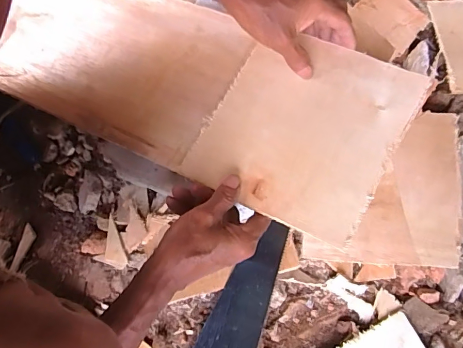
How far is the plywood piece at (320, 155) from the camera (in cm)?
43.9
